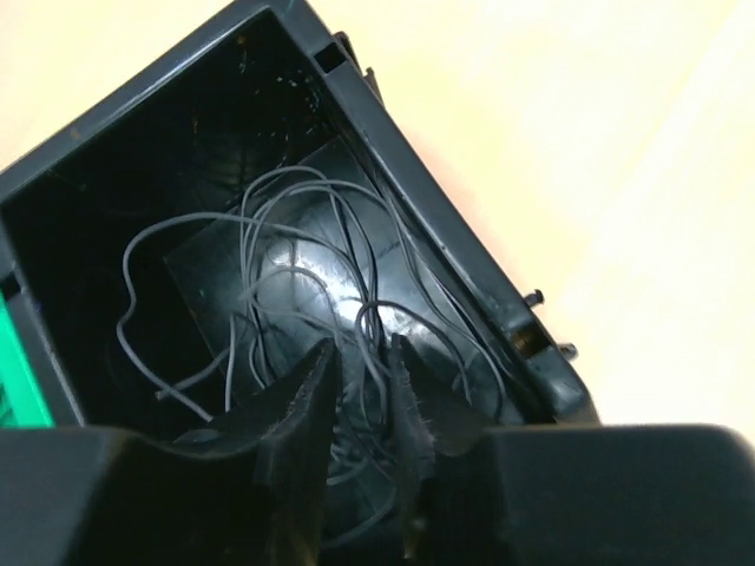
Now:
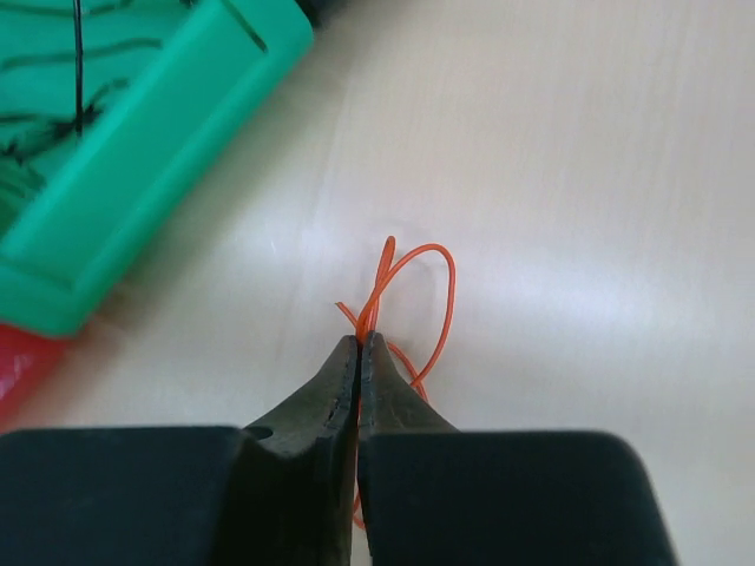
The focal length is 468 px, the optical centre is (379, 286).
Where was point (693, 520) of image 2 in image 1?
out of view
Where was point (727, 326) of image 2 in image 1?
out of view
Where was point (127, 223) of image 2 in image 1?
out of view
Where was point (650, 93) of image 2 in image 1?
out of view
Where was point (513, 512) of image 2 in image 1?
on the gripper
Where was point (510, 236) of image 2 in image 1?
out of view
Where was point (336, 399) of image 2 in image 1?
on the gripper
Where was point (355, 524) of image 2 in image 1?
on the gripper
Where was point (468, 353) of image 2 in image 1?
out of view
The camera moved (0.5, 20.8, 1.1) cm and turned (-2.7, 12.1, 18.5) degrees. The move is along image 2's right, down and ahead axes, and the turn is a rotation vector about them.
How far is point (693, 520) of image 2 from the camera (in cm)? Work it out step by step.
In image 1: out of view, so can't triangulate
Depth ≈ 16.0 cm
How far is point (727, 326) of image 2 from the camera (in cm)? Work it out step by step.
In image 1: out of view, so can't triangulate
Depth ≈ 16.3 cm
